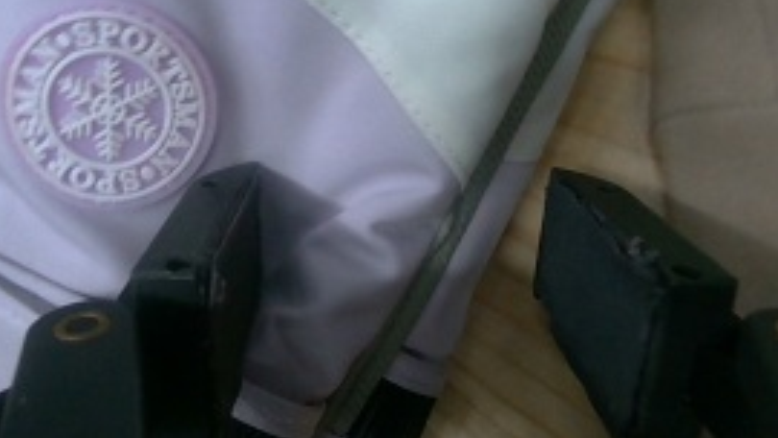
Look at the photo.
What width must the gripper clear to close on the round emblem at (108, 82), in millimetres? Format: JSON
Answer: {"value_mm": 31}
